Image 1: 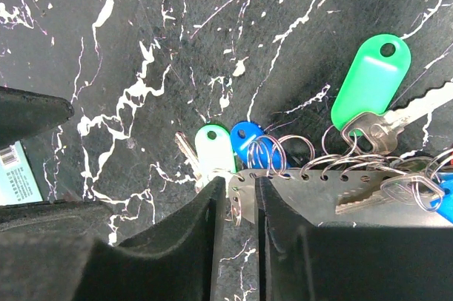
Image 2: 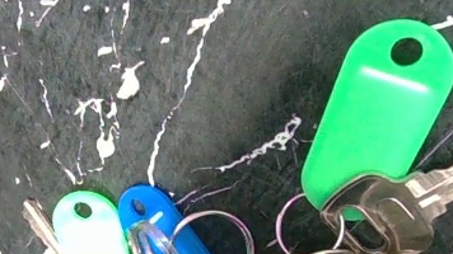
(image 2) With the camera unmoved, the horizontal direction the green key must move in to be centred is left.
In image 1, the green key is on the right.
